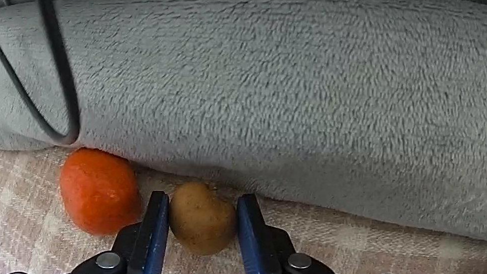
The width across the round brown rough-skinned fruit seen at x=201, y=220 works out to 2.9 cm.
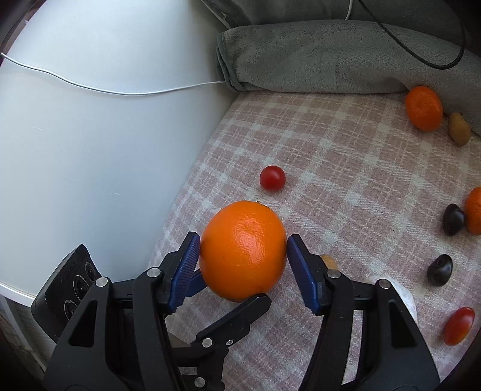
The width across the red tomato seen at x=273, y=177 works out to 2.5 cm.
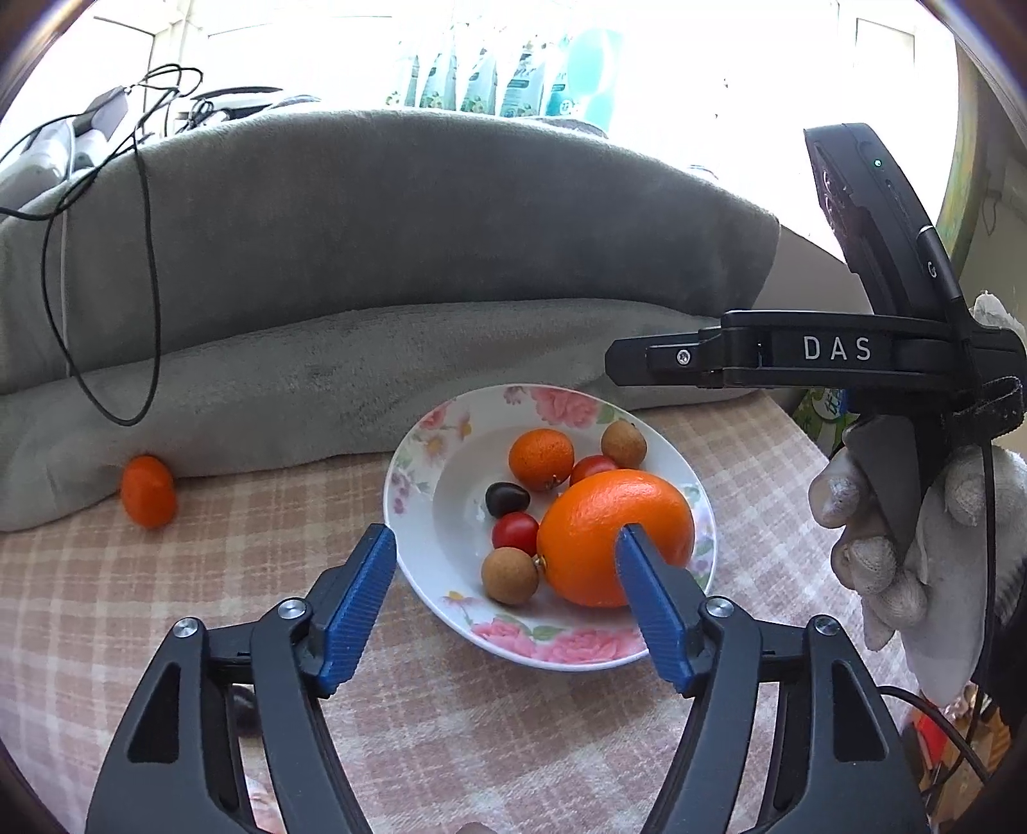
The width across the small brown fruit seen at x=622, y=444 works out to 2.9 cm.
